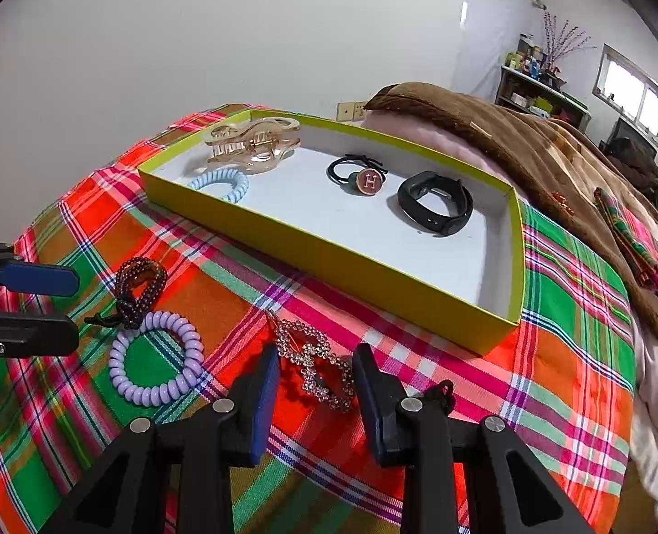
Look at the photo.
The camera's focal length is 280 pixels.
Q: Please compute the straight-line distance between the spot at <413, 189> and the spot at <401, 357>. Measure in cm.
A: 12.8 cm
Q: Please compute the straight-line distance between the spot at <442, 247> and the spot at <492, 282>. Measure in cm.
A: 4.2 cm
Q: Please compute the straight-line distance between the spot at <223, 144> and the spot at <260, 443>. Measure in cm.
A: 21.8 cm
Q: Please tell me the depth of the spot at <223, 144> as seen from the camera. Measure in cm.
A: 20.6 cm
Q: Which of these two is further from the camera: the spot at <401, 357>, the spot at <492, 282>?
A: the spot at <492, 282>
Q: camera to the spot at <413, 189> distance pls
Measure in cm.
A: 20.1 cm
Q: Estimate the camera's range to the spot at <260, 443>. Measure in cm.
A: 6.8 cm
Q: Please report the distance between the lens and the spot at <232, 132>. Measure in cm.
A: 21.8 cm
